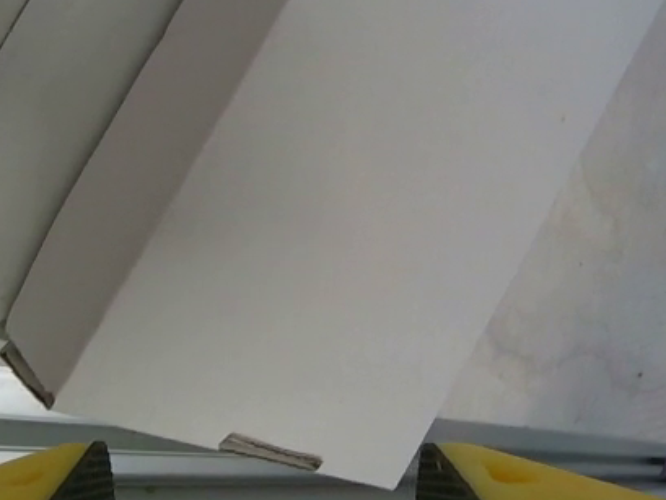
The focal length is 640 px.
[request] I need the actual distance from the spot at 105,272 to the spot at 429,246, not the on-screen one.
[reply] 8.7 cm
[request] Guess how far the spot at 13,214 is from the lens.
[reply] 12.4 cm
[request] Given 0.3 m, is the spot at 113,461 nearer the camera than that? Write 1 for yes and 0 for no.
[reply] 1
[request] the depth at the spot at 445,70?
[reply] 15.3 cm
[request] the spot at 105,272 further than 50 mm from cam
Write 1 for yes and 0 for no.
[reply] 1
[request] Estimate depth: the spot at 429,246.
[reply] 17.1 cm
